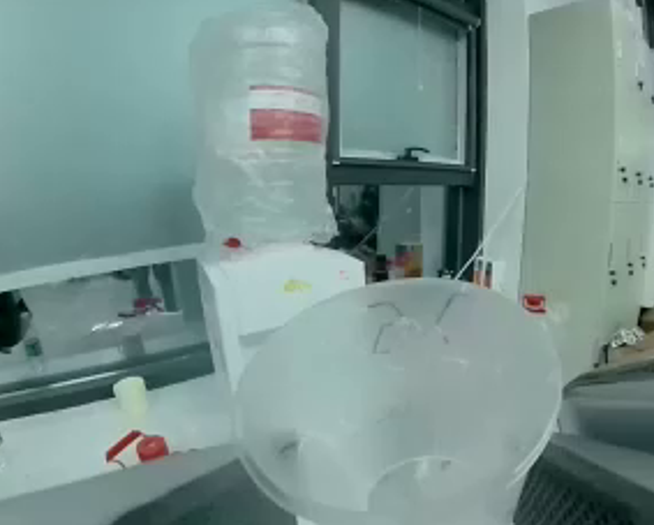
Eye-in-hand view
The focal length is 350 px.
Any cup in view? yes
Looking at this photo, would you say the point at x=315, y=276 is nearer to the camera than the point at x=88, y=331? yes
